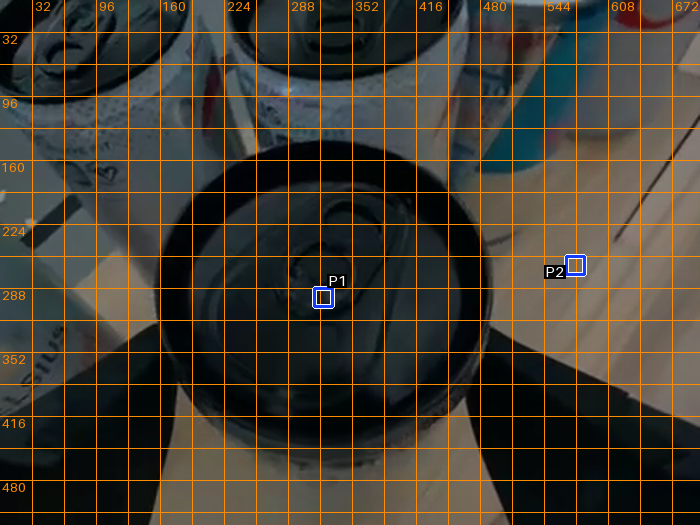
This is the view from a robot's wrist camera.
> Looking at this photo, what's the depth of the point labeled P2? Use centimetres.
26.3 cm
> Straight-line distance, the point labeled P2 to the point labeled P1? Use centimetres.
20.8 cm
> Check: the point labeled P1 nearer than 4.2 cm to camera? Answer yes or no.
no
